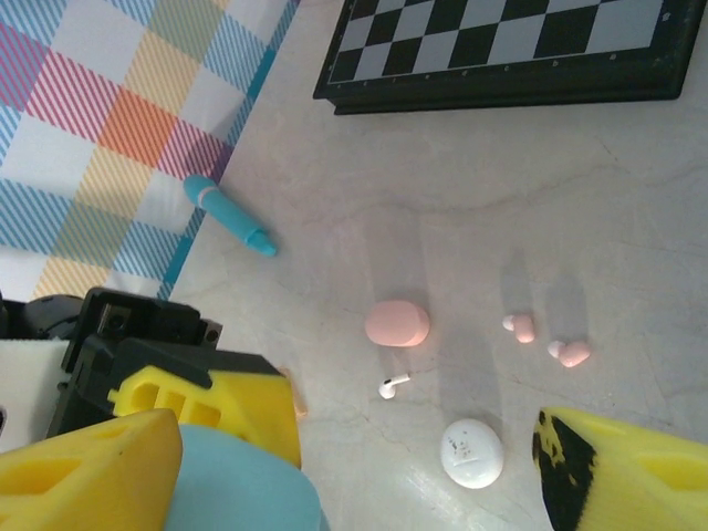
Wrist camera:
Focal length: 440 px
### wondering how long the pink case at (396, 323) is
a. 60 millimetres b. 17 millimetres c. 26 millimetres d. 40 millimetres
a.

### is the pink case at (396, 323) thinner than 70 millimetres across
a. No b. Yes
b.

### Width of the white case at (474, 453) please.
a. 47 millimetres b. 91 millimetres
a.

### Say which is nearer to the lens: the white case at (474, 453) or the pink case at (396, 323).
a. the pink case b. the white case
b.

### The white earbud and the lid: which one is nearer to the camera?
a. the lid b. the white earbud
a.

